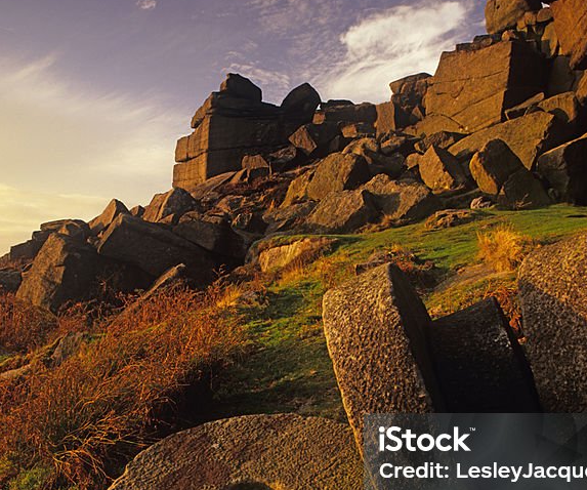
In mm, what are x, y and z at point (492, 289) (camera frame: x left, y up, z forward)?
(-2337, -549, 6744)

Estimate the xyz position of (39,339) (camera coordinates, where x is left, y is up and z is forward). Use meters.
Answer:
(5.04, -1.88, 10.66)

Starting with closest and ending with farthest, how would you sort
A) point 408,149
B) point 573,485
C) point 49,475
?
point 573,485, point 49,475, point 408,149

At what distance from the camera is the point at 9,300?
42.3 feet

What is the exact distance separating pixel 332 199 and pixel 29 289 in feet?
27.3

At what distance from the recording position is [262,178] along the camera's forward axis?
27122mm

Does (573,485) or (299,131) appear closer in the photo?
(573,485)

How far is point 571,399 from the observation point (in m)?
2.71

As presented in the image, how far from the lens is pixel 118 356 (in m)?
6.21

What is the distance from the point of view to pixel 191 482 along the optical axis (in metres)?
3.65

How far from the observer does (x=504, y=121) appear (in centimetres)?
2162

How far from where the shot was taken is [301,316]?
318 inches

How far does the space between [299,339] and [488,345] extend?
13.8 feet

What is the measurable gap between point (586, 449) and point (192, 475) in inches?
96.2

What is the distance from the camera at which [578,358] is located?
273 cm

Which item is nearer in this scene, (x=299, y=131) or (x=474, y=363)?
(x=474, y=363)

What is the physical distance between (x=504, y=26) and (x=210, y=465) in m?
32.0

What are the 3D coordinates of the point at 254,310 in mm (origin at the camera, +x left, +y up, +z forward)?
(623, -1038, 8714)

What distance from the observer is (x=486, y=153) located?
1713 centimetres

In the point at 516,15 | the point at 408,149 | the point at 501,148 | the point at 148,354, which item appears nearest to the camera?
the point at 148,354

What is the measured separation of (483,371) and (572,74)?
2406 centimetres

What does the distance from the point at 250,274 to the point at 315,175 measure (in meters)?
8.47
